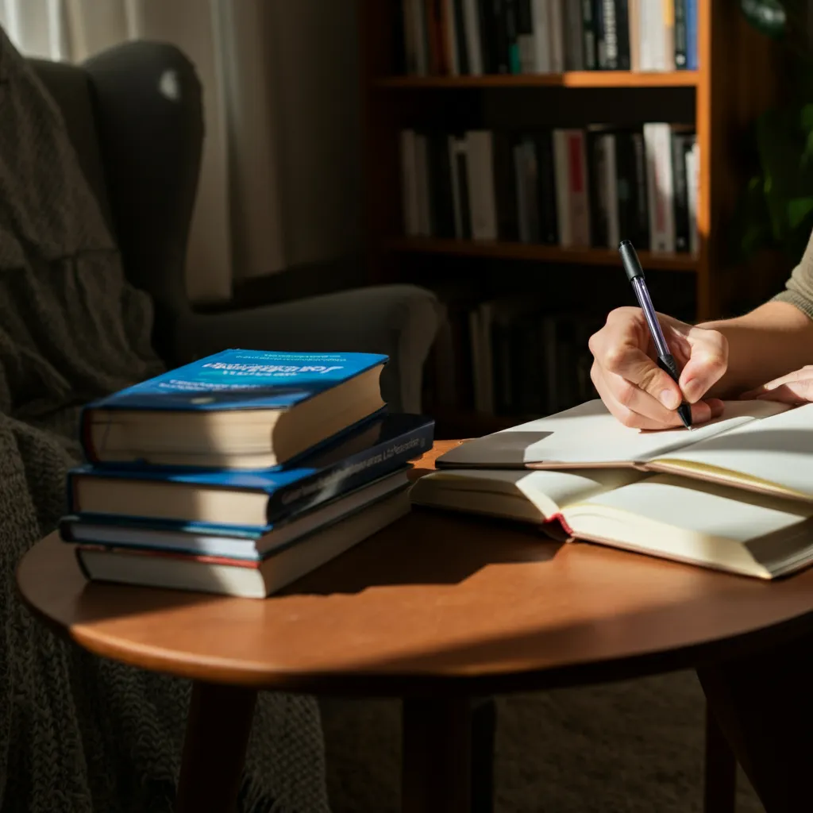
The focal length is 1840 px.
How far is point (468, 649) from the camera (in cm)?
98.6
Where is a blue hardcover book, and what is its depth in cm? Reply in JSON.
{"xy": [252, 485], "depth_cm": 105.1}
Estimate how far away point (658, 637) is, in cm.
99.0
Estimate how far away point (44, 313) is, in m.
2.111
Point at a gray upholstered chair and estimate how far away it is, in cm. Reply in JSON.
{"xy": [159, 213], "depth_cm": 235.6}
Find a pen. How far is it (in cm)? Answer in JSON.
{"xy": [652, 321], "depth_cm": 125.1}
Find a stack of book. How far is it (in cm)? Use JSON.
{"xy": [239, 470], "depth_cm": 107.7}
